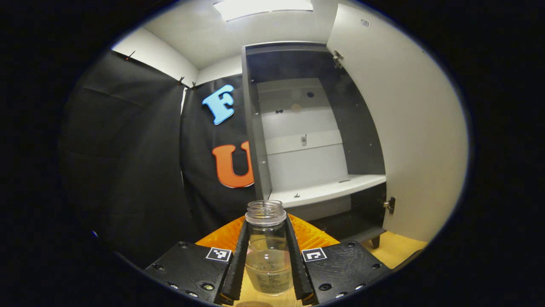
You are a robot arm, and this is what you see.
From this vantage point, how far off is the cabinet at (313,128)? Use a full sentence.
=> From the viewpoint of this photo, the cabinet at (313,128) is 58.6 cm away.
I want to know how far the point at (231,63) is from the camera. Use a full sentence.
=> The point at (231,63) lies at roughly 153.6 cm from the camera.
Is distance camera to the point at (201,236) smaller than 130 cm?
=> Yes.
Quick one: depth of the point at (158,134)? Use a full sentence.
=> The point at (158,134) appears at a camera distance of 67.1 cm.
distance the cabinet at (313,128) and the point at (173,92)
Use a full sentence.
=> The 3D distance between the cabinet at (313,128) and the point at (173,92) comes to 110.8 cm.
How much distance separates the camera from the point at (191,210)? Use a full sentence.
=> Looking through the camera, the point at (191,210) is about 77.6 cm away.
